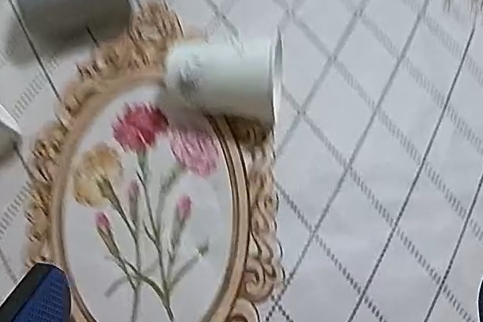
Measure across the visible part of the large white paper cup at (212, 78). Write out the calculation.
Physical size ≈ 9.1 cm
Endpoints: (164, 78), (281, 78)
Size in the image = 281 − 164 = 117 px
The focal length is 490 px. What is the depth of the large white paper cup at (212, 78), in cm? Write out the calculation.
Depth = focal length × physical size / size in the image = 490 × 9.1 / 117 = 38.1 cm
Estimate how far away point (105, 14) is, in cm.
41.4
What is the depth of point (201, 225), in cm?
37.2
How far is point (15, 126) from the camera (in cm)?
39.3
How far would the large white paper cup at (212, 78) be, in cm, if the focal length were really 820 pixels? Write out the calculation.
Depth = focal length × physical size / size in the image = 820 × 9.1 / 117 = 63.8 cm
